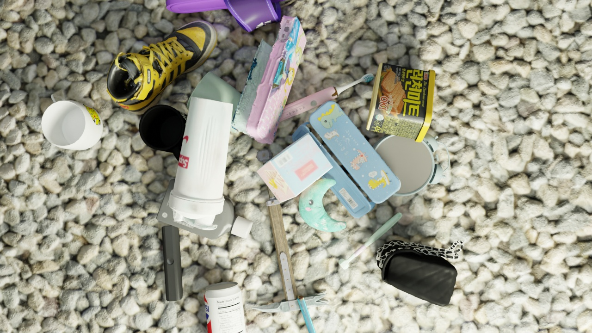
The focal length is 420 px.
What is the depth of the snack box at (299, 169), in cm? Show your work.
Edges: (269, 189), (321, 150)
Real span ≈ 11.9 cm
Span in pixels = √((321 − 269)² + (189 − 150)²) = 65 px
Depth = focal length × real span ÷ span in pixels = 420 × 11.9 ÷ 65 = 76.9 cm
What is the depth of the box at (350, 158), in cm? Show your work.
Edges: (311, 113), (383, 202)
Real span ≈ 21.0 cm
Span in pixels = √((383 − 311)² + (202 − 113)²) = 114 px
Depth = focal length × real span ÷ span in pixels = 420 × 21.0 ÷ 114 = 77.4 cm
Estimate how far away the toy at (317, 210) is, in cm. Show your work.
Edges: (324, 178), (324, 231)
Real span ≈ 10.2 cm
Span in pixels = 231 − 178 = 53 px
Depth = focal length × real span ÷ span in pixels = 420 × 10.2 ÷ 53 = 80.8 cm
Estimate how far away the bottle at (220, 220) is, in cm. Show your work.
Edges: (163, 199), (249, 230)
Real span ≈ 17.8 cm
Span in pixels = √((249 − 163)² + (230 − 199)²) = 91 px
Depth = focal length × real span ÷ span in pixels = 420 × 17.8 ÷ 91 = 82.2 cm
